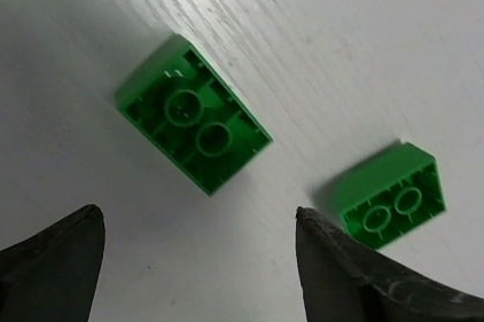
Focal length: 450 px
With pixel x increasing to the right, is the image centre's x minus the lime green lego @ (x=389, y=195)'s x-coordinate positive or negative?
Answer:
Negative
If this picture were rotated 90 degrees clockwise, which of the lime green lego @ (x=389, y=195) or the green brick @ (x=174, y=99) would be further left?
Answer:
The lime green lego
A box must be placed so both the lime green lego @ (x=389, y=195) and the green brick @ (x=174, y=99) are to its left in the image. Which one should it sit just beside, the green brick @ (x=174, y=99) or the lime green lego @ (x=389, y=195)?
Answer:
The lime green lego
